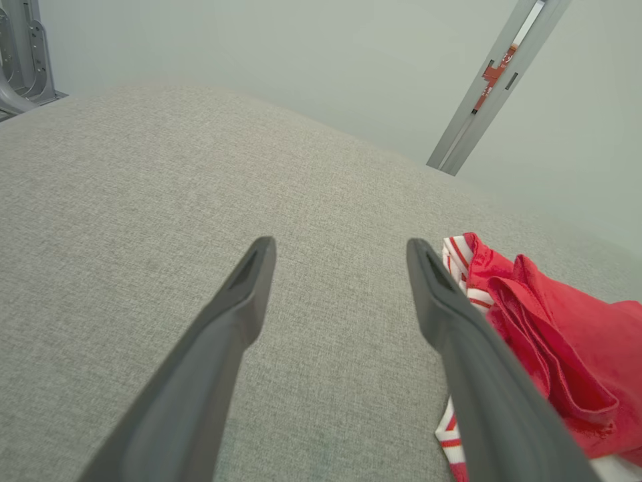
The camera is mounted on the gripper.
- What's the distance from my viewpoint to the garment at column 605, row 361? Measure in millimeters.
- 208 mm
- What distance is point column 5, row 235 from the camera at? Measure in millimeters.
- 195 mm
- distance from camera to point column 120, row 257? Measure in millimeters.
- 204 mm
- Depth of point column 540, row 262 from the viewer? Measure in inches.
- 13.5 in
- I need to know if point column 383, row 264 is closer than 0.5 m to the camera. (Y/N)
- Y
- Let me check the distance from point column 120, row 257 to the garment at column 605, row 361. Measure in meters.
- 0.322 m
